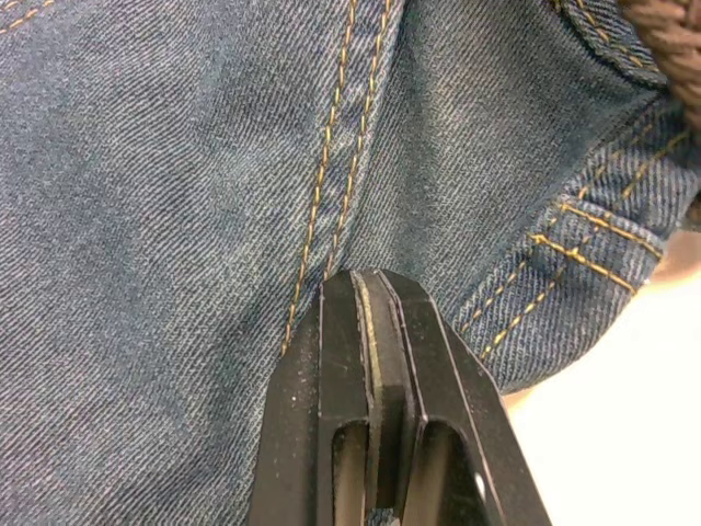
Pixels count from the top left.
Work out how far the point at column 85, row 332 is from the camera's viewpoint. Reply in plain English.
From the look of it, the point at column 85, row 332 is 9.5 cm from the camera.

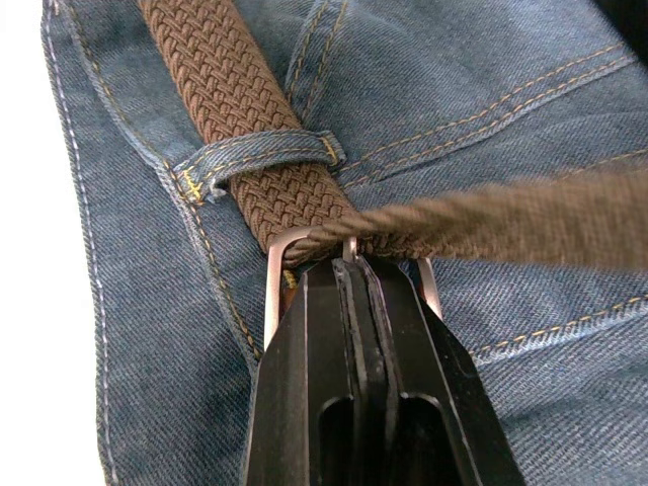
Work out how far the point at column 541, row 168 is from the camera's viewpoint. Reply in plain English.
From the look of it, the point at column 541, row 168 is 12.1 cm from the camera.

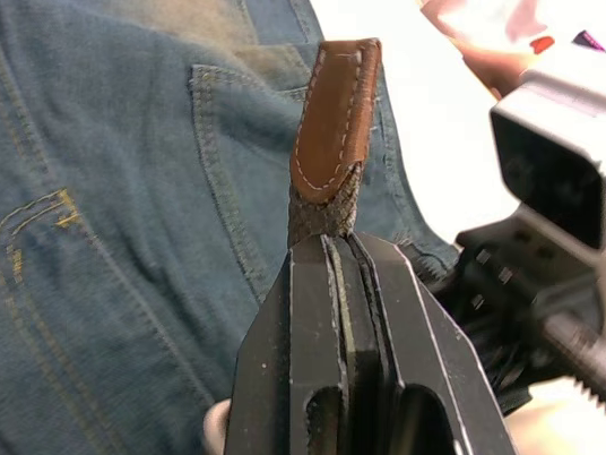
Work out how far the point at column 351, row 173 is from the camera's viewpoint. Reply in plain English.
From the look of it, the point at column 351, row 173 is 9.9 cm from the camera.

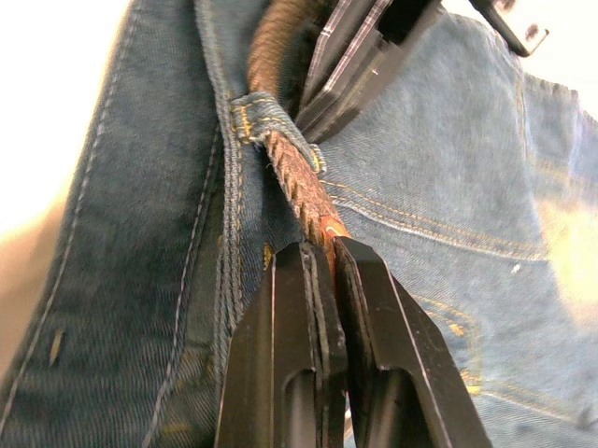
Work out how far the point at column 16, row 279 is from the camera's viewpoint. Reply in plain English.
From the look of it, the point at column 16, row 279 is 10.5 cm from the camera.

